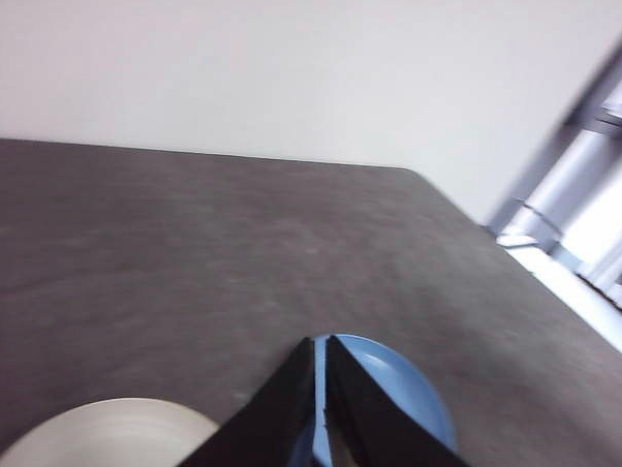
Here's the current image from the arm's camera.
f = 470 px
Depth estimate for the blue plate near 396,386, please. Answer in centimeters. Round it.
It's roughly 57 centimeters from the lens.
Could you work out the distance between point 237,187 and point 4,307? Answer in centimeters. Round it.
They're about 42 centimeters apart.
Can you tell me which is farther away, the white plate near 107,439 or the white wall near 293,73?
The white wall, it's more distant.
